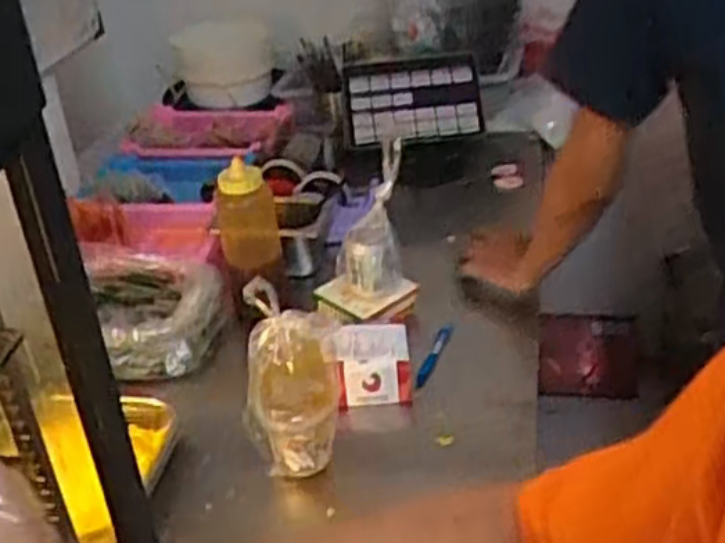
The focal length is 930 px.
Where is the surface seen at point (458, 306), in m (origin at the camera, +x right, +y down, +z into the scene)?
(0.128, 0.047, 1.238)

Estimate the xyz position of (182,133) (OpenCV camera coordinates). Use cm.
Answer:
(-33.0, -25.3, 172.2)

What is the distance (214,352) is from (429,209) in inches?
17.37

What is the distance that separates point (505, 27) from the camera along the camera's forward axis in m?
1.600

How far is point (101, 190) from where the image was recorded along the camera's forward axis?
1.485 m

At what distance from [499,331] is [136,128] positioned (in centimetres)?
84.0

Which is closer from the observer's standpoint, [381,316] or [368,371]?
[368,371]

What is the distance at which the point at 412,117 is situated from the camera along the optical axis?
59.02 inches

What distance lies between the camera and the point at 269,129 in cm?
171.6

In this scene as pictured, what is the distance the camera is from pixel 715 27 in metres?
0.898

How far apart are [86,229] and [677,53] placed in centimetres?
85.6

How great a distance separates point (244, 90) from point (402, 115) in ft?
1.439

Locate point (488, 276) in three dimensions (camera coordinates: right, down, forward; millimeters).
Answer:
(173, 7, 1268)

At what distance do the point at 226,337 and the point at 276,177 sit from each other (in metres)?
0.300

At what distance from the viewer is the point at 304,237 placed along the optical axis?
134.6cm

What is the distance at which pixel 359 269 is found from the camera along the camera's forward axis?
46.91 inches

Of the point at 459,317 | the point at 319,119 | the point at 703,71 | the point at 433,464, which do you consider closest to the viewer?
the point at 703,71

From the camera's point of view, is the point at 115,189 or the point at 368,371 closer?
the point at 368,371

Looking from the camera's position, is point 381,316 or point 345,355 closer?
point 345,355

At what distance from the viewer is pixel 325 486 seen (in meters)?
1.047

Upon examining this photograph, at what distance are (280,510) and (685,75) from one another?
2.073ft

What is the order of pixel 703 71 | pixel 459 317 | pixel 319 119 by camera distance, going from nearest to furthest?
pixel 703 71 < pixel 459 317 < pixel 319 119

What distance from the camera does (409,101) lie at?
151.4 cm
